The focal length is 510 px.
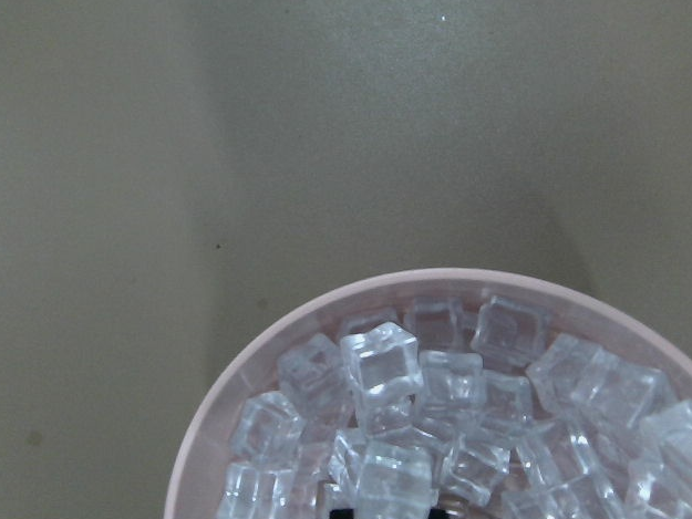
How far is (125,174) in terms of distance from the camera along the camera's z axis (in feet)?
0.955

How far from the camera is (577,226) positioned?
0.247 meters

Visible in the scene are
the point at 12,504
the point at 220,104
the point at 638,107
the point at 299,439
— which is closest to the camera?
the point at 299,439

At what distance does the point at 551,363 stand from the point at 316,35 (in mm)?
198

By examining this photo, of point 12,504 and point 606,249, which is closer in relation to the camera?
point 606,249

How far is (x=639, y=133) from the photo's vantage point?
242 millimetres

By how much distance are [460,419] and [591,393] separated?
1.93 inches

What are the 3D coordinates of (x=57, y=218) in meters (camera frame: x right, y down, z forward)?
(-0.170, -0.024, 0.300)

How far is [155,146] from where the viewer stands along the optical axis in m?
0.288

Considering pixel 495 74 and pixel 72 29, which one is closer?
pixel 495 74

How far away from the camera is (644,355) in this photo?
165 millimetres

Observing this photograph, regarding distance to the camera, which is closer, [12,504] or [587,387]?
[587,387]

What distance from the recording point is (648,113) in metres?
0.241

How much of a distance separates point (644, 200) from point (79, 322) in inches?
12.14

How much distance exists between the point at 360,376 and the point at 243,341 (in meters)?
0.103

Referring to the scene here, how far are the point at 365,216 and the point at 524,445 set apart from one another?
130mm

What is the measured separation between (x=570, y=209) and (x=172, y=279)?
212 mm

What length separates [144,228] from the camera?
11.39 inches

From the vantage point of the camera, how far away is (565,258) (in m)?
0.248

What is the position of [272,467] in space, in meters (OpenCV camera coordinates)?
(-0.030, 0.086, 0.210)

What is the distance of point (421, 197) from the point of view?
0.261 metres

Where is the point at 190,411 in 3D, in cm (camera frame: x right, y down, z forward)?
(-8.6, 8.5, 28.5)

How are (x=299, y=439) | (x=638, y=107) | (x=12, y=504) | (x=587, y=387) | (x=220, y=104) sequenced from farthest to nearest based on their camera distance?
(x=12, y=504) > (x=220, y=104) > (x=638, y=107) > (x=299, y=439) > (x=587, y=387)
